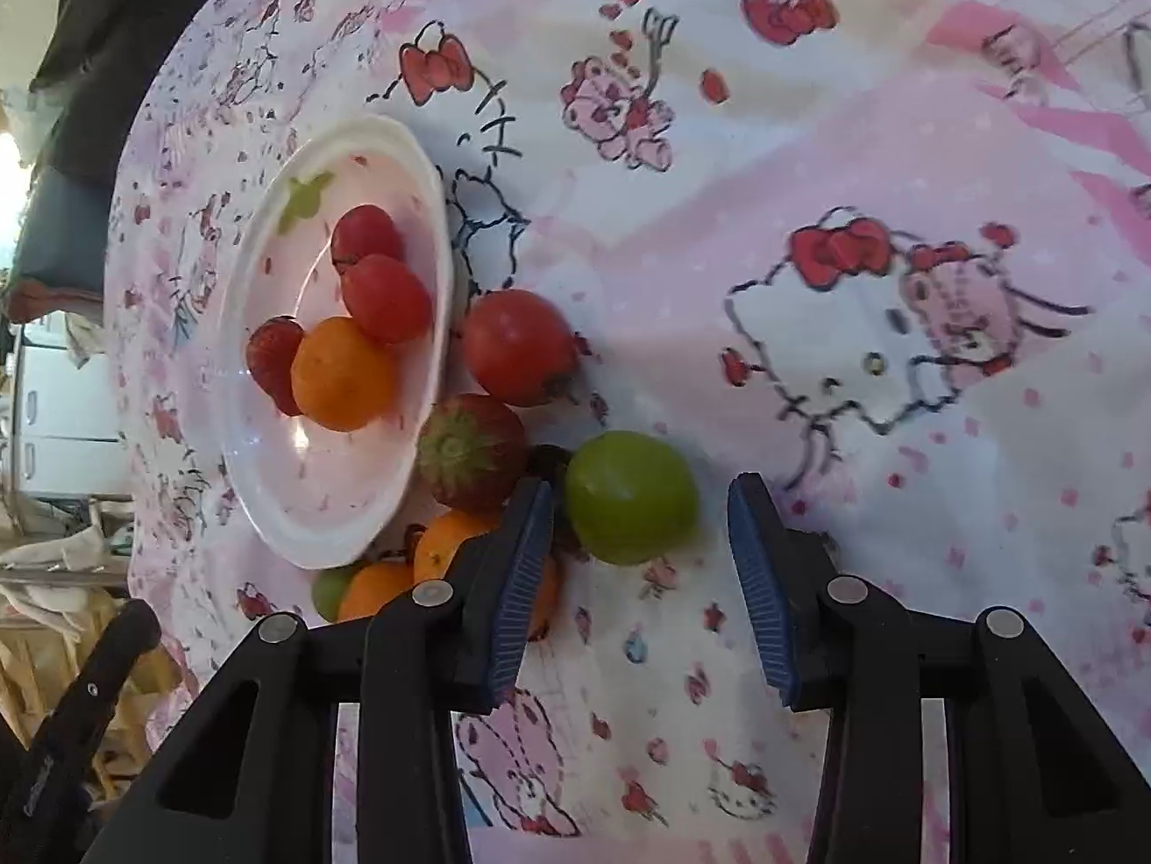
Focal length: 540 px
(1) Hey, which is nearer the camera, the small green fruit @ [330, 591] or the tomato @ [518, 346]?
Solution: the tomato
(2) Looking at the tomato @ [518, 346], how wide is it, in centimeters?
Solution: 3.2 cm
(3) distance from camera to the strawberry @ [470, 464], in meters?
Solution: 0.131 m
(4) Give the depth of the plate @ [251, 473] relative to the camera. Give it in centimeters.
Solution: 22.2 cm
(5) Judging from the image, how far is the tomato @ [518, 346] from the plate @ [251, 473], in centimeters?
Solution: 20.1 cm
